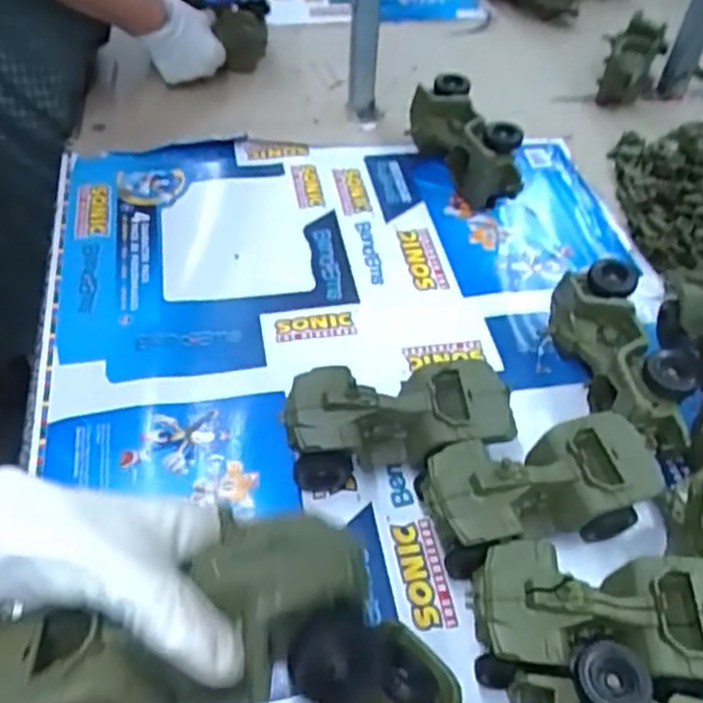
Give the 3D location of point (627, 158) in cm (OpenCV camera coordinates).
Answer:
(34.1, -23.9, 89.1)

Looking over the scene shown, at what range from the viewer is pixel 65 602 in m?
0.309

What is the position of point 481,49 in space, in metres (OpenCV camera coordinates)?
(0.204, -0.476, 1.135)

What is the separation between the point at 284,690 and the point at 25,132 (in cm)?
71.7

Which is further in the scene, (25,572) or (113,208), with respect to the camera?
(113,208)

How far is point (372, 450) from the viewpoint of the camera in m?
0.584

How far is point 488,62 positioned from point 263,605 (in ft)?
3.414

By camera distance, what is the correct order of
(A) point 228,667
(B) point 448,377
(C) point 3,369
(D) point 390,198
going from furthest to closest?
(C) point 3,369 → (D) point 390,198 → (B) point 448,377 → (A) point 228,667

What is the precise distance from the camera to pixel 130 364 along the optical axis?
0.664 metres

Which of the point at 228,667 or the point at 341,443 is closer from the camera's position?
the point at 228,667

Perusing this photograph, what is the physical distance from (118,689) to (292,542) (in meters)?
0.092

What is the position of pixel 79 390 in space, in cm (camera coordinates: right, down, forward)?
(-24.2, 3.5, 63.9)

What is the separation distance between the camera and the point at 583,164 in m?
0.899

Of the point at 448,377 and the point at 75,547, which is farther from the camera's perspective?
the point at 448,377

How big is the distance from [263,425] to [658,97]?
786mm

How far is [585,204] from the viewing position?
2.773 ft

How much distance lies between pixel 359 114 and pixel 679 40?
1.439ft

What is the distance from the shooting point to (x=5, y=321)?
1.026 m

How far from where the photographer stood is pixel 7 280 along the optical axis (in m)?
0.993

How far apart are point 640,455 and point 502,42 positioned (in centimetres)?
83.6

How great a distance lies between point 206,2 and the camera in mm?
993

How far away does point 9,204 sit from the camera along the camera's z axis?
929 mm

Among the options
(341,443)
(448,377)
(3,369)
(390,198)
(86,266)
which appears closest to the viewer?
(341,443)
